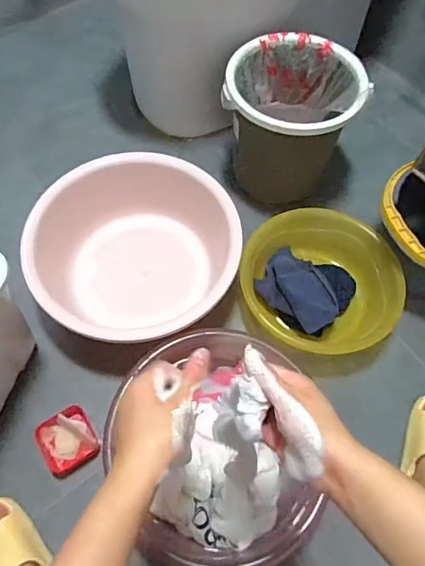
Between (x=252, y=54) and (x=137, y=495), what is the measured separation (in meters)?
0.805

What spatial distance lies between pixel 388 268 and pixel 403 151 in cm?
41.3

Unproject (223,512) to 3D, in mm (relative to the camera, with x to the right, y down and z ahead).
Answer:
(16, 339, 678)

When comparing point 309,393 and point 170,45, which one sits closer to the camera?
point 309,393

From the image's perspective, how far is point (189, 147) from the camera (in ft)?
3.496

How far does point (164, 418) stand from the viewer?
1.252ft

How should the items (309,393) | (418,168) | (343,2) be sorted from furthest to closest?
(343,2) → (418,168) → (309,393)

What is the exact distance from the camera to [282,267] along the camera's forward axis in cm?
88.6

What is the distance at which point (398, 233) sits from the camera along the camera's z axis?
786 millimetres

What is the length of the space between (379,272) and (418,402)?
244mm

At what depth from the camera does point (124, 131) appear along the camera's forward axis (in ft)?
3.552

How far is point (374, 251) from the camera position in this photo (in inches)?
34.51

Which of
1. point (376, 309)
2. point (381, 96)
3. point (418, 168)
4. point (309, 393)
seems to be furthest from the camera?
point (381, 96)

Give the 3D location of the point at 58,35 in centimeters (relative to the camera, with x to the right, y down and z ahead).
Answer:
(-43.7, -70.4, 123.2)

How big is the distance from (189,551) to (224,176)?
2.391 ft

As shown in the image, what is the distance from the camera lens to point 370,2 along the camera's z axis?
1068mm

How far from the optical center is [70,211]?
809 millimetres

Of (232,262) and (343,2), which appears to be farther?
(343,2)

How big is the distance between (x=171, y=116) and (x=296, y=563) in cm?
89.9

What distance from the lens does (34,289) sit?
2.424 ft

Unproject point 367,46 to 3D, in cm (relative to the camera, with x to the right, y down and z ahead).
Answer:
(40.1, -61.3, 114.5)

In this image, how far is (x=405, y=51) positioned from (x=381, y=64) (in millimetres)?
62

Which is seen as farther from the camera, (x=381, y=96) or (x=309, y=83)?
(x=381, y=96)
